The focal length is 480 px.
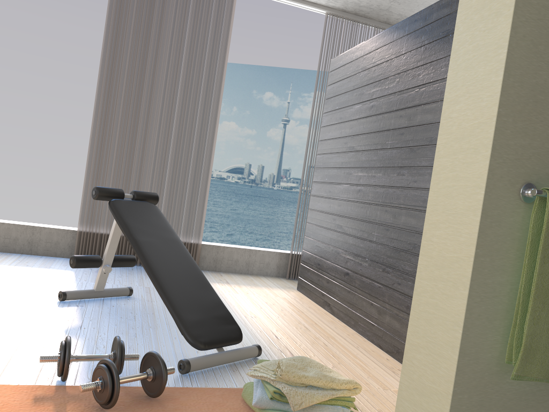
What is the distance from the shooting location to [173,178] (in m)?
4.45

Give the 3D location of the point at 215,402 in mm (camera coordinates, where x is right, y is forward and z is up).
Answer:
(-235, 1903, -786)

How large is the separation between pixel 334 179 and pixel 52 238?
2.56m

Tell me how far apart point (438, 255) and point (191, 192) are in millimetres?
3571

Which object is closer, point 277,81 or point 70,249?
point 70,249

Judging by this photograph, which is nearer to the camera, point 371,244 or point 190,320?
point 190,320

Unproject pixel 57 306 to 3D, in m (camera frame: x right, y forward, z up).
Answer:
(-1.31, 2.86, -0.60)

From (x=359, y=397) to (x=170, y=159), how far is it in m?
2.95

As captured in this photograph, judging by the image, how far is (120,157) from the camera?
4.30 m

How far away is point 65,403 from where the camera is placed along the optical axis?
1725 millimetres

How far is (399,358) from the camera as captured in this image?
9.03 feet

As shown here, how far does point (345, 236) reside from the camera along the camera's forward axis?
3.60 m

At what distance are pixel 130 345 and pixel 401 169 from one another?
1883mm

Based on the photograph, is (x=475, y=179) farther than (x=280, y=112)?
No

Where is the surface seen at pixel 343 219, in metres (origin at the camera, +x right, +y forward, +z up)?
(0.54, 3.67, -0.10)

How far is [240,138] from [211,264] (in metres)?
30.8

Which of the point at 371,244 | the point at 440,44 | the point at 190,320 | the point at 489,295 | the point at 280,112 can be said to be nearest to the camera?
the point at 489,295

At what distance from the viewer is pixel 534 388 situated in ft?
3.70

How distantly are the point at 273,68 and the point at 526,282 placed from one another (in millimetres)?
34854

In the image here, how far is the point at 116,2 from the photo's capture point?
4.20 meters

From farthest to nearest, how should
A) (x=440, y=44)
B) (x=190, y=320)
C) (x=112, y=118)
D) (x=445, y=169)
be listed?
(x=112, y=118) → (x=440, y=44) → (x=190, y=320) → (x=445, y=169)

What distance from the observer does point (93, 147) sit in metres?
4.26

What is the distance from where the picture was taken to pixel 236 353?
2.35 m
